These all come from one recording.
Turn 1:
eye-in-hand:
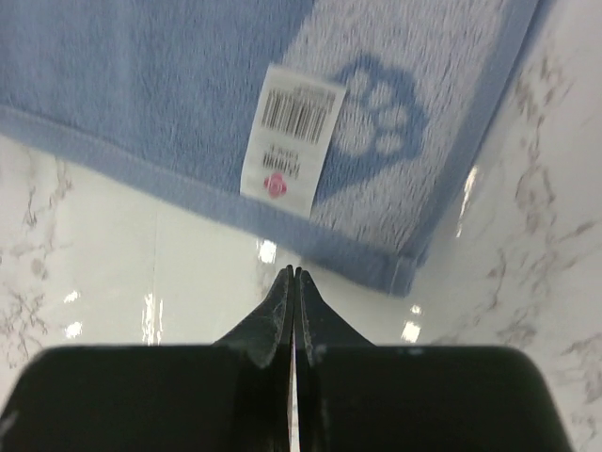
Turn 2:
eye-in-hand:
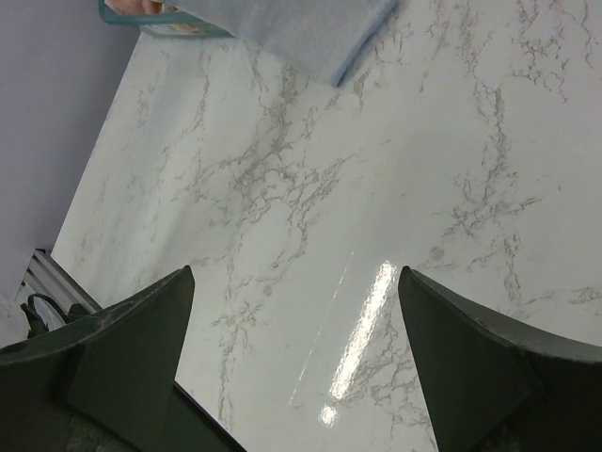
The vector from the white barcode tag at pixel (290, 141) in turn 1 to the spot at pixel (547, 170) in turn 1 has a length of 87 mm.
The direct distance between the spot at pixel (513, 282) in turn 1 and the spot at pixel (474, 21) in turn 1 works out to 89 mm.
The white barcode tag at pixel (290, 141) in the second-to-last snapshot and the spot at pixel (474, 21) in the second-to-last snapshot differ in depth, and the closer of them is the spot at pixel (474, 21) in the second-to-last snapshot.
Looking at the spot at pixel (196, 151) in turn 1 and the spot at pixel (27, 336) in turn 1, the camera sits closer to the spot at pixel (196, 151) in turn 1.
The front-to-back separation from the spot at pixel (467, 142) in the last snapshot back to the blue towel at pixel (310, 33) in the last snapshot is 87 mm.
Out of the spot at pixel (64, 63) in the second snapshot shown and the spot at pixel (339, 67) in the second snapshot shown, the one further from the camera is the spot at pixel (64, 63) in the second snapshot shown.
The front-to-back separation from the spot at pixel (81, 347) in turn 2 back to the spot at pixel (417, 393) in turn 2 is 251 mm.
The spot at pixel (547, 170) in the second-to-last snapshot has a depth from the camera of 119 mm.
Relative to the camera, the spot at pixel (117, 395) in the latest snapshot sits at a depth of 89 mm.
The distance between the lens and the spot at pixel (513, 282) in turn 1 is 132 mm.
